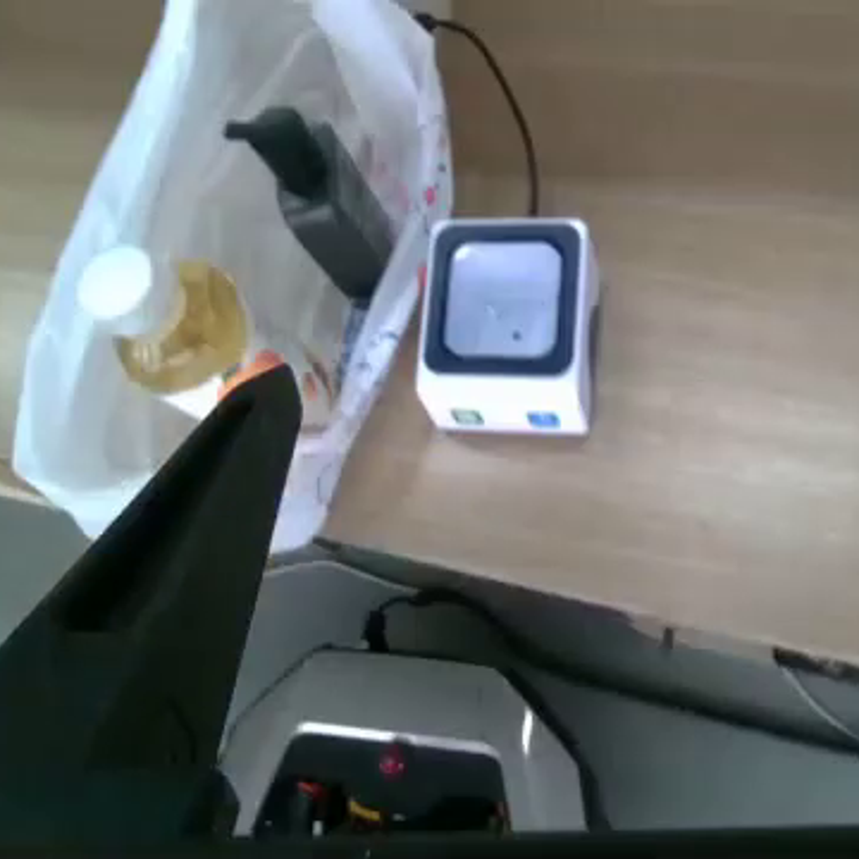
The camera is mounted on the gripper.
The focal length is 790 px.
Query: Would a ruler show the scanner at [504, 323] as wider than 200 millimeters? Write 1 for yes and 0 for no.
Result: 0
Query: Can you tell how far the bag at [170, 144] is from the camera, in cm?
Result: The bag at [170, 144] sits about 42.5 centimeters away.
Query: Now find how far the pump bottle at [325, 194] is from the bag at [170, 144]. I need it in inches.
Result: roughly 3.4 inches
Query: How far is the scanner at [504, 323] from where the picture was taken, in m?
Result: Maybe 0.436 meters.
